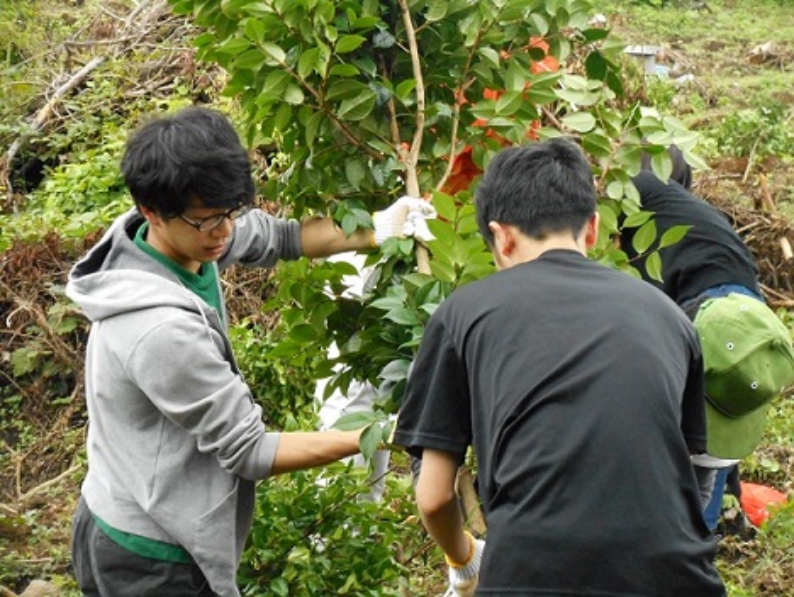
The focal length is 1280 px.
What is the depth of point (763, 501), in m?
5.066
